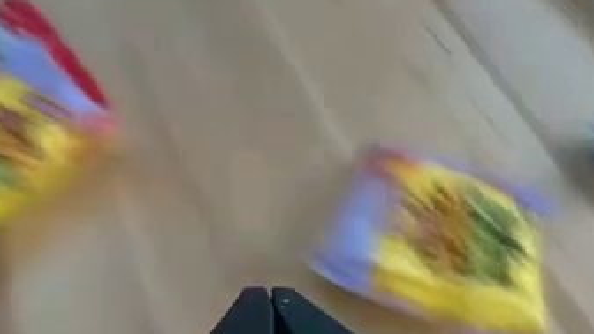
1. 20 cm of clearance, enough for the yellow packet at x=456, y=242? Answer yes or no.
Yes.
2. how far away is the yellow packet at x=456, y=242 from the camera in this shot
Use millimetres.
194 mm.
